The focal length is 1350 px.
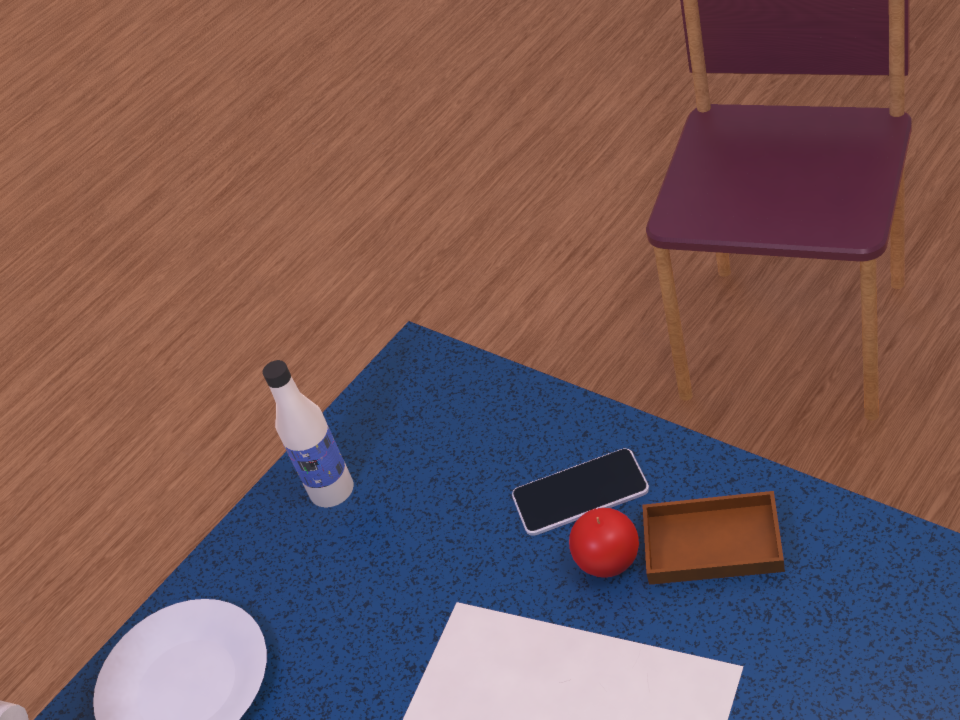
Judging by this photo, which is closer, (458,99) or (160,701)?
(160,701)

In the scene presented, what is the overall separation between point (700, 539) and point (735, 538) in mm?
40

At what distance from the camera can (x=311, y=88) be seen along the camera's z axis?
4.003m

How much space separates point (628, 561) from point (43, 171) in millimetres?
2979

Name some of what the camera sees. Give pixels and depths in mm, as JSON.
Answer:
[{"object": "phone", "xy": [579, 491], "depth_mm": 1664}, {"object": "bottle", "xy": [308, 440], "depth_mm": 1658}]

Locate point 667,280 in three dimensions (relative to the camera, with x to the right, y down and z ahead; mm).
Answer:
(360, -153, 2593)

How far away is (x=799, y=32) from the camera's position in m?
2.552

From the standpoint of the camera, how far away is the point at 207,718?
1559mm

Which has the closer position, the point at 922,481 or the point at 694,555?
the point at 694,555

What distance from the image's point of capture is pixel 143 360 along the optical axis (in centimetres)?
331.1

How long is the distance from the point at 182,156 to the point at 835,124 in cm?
201.3

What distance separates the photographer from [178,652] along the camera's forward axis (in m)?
1.634

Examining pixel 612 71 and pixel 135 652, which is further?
pixel 612 71

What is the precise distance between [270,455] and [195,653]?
1376 millimetres

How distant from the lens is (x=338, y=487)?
1730 mm

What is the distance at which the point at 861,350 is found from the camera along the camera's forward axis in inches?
111.18

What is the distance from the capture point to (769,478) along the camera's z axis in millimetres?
1625

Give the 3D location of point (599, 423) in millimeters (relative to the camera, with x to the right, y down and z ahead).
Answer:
(155, 82, 1745)
